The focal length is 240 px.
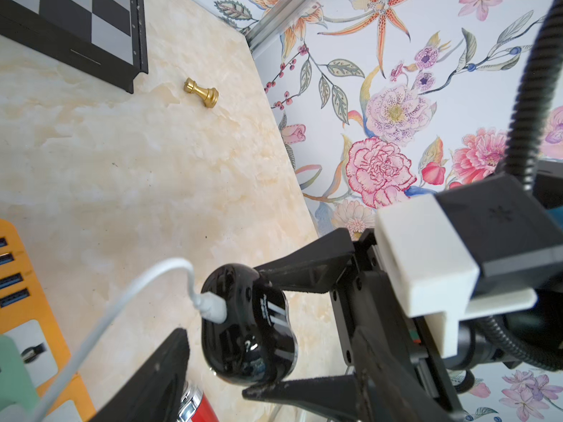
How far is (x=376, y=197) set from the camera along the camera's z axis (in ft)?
1.837

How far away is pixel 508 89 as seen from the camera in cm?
42.7

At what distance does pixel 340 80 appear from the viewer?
1.826 feet

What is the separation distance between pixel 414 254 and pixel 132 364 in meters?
0.230

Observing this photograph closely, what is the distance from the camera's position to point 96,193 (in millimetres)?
213

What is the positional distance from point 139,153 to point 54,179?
0.273 feet

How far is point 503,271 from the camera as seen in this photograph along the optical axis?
0.069 m

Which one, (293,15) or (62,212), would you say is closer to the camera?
(62,212)

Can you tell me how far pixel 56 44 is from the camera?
20.3 cm

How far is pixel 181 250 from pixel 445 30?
579 millimetres

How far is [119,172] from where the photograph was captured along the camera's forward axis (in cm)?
23.4

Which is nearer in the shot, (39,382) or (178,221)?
(39,382)

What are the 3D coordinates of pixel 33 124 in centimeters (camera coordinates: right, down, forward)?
(-20.5, -6.7, 18.9)

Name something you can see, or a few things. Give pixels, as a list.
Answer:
- cable (130, 290)

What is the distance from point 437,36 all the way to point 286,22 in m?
0.336

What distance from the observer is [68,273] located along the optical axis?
0.181 meters

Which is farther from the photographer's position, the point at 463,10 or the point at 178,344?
the point at 463,10

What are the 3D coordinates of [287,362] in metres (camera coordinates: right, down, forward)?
(0.003, 0.072, 0.124)
